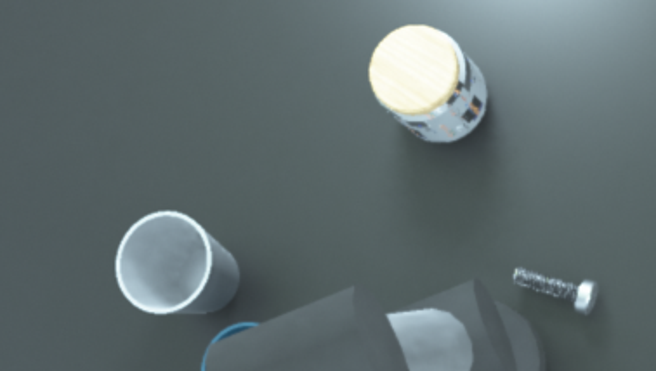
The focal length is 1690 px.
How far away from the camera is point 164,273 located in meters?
1.592

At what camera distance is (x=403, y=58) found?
147.2 centimetres

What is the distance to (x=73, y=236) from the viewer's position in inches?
65.44

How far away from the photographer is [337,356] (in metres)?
0.961

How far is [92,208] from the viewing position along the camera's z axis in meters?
1.662

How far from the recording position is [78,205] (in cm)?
166.7

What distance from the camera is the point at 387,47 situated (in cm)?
147.8
